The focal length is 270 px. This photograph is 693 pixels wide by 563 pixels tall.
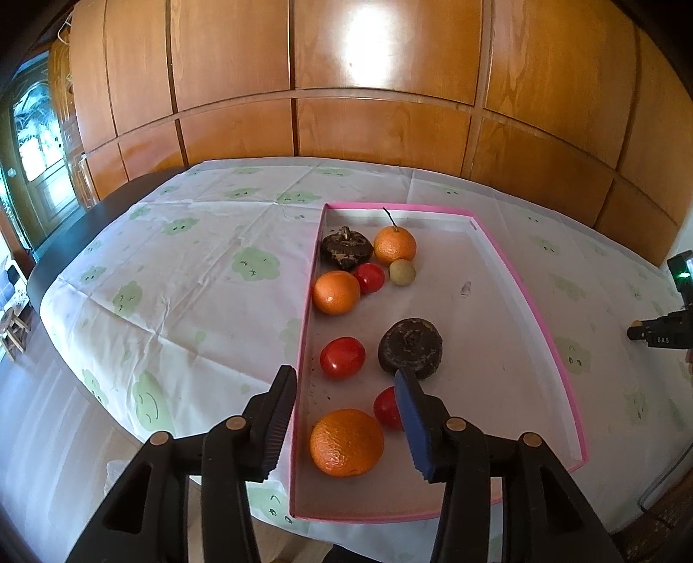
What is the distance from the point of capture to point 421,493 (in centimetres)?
12.0

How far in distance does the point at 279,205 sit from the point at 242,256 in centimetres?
11.7

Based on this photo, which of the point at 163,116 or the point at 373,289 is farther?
the point at 163,116

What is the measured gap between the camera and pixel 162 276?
0.827 ft

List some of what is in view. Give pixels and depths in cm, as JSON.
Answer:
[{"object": "small tan fruit", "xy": [402, 272], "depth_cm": 22.3}, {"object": "wooden panelled wall", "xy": [347, 87], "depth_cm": 40.3}, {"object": "pink-rimmed box", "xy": [526, 299], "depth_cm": 19.2}]

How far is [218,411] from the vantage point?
156 millimetres

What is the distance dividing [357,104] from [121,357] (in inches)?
22.13

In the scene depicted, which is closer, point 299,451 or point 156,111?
point 299,451

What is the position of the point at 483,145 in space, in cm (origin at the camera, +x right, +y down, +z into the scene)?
(28.1, -31.5, 41.4)

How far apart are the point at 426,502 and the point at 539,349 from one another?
14.5 centimetres

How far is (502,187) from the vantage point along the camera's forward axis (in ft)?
1.508

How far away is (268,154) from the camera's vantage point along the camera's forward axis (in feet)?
1.805

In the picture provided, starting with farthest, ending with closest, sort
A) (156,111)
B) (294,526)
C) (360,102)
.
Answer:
(156,111) > (360,102) > (294,526)

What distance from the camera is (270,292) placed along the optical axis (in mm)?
234

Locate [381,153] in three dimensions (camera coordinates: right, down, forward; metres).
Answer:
(0.080, -0.312, 0.493)

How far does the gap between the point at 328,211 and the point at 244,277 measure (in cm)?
12.1

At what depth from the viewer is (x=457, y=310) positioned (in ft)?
0.711

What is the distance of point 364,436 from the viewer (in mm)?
118
